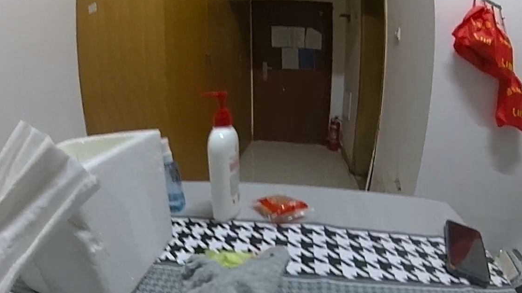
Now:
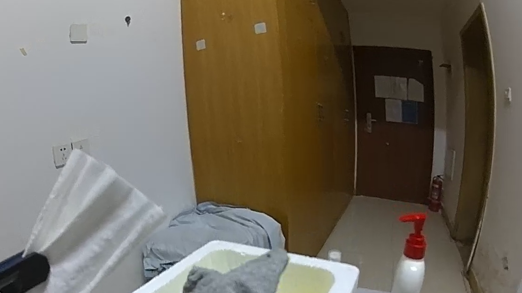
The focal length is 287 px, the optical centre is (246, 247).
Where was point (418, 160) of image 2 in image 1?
[315, 104]
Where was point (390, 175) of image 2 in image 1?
[287, 119]
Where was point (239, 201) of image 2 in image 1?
hidden
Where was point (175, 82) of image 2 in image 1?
[67, 45]
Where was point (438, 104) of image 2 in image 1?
[336, 51]
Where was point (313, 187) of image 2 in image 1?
[201, 130]
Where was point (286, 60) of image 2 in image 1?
[169, 13]
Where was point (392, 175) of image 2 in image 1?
[290, 119]
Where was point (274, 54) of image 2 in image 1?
[158, 9]
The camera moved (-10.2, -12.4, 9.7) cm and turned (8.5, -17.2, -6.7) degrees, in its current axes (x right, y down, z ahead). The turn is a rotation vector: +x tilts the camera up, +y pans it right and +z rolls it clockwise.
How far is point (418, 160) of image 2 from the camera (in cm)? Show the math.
In image 1: (315, 104)
Lens distortion: too large to triangulate
Depth ≈ 308.1 cm
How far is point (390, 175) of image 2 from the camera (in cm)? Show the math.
In image 1: (287, 119)
Lens distortion: too large to triangulate
Depth ≈ 335.1 cm
